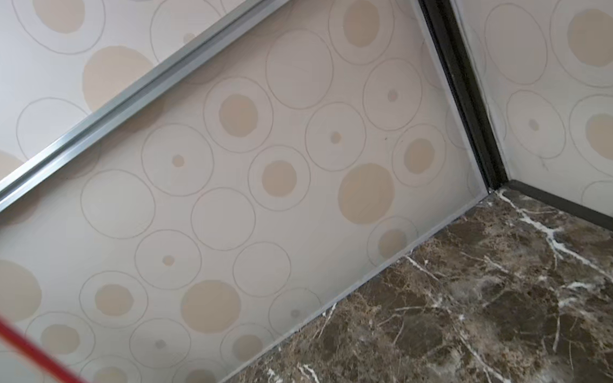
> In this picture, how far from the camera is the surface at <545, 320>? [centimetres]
39.2 centimetres.
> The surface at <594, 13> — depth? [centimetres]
37.7 centimetres.
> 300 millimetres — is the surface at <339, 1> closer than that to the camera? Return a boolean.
False
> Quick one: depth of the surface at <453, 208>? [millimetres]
690 millimetres.
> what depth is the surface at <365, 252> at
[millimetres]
675 millimetres.
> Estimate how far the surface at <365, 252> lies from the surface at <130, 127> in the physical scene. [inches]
17.1 inches.
